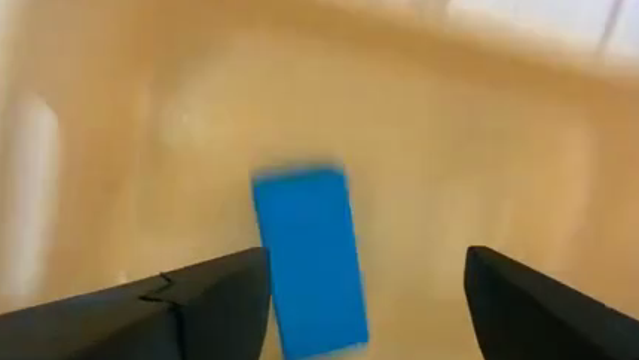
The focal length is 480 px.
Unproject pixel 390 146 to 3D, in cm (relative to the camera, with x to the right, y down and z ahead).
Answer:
(2.8, -1.3, 19.3)

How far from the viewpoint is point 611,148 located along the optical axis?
0.215 metres

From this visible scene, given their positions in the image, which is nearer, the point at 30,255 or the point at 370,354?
the point at 30,255

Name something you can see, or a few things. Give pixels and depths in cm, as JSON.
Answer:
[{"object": "blue block", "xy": [311, 264], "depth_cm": 16.3}]

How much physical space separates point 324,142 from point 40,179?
4.04 inches

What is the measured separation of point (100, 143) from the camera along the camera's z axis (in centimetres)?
17.1

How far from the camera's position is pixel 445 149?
0.198 metres

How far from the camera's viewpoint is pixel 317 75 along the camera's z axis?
0.183m

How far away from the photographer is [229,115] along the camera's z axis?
0.586 feet

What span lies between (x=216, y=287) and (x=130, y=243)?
112mm

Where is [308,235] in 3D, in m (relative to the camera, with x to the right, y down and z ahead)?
(-0.004, 0.019, 0.162)

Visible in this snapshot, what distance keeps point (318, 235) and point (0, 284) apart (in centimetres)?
11.6

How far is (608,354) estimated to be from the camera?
0.197 feet

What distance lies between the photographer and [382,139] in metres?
0.192

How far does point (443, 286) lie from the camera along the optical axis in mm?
205

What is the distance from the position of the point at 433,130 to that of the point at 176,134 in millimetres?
101

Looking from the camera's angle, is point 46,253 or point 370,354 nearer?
point 46,253

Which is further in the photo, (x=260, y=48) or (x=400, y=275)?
(x=400, y=275)
